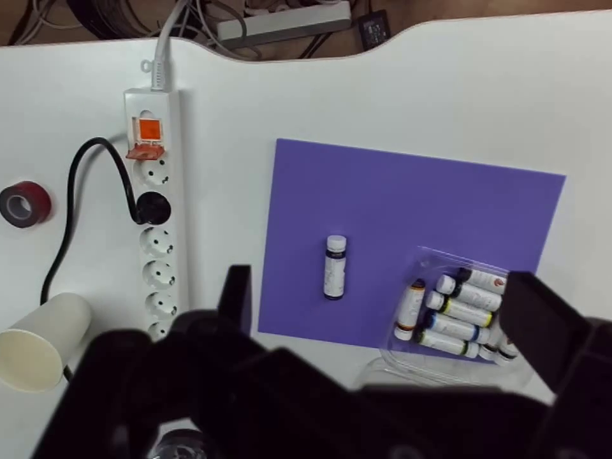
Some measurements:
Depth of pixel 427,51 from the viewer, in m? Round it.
0.49 m
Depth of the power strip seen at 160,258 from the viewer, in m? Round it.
0.55 m
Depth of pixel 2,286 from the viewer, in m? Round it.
0.61 m
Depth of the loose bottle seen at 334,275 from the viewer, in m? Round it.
0.56 m
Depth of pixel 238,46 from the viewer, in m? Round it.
1.13 m
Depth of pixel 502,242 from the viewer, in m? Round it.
0.56 m
